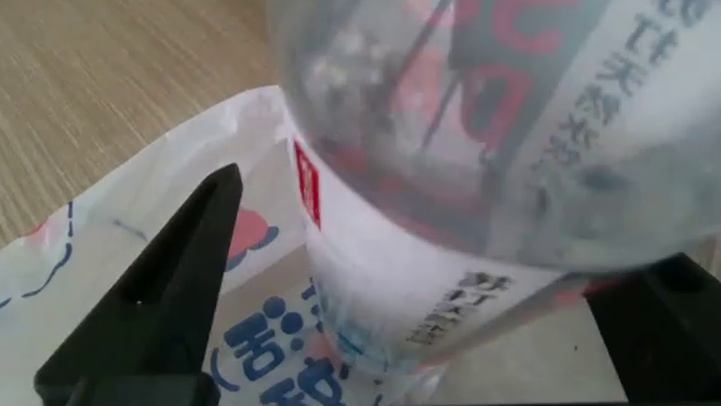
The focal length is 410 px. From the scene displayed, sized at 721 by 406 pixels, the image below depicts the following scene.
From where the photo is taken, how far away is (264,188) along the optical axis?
0.532ft

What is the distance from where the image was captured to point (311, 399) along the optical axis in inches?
6.40

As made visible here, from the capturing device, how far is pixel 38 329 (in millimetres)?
130

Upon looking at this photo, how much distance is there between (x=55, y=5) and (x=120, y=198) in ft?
0.546

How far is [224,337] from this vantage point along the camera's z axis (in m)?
0.168

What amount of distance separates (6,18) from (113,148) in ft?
0.387

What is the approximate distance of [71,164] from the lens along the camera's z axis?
184 millimetres

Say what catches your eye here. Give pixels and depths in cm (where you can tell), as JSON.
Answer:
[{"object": "bottle", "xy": [496, 135]}, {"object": "bag", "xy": [109, 234], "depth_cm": 14.0}]

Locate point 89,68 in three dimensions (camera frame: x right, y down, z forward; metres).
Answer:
(-0.143, -0.071, 0.210)

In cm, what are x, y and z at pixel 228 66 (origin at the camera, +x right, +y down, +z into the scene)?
(-7.1, -7.3, 21.4)

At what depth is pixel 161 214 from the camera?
0.148 metres

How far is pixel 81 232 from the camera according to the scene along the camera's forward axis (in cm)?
13.7

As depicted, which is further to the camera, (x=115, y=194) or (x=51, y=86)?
(x=51, y=86)

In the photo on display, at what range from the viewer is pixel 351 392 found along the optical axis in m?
0.163

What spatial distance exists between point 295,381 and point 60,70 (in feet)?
0.648

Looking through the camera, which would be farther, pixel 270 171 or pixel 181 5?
pixel 181 5

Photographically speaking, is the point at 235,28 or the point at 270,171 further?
the point at 235,28

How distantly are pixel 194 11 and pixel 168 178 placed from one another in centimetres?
13.2
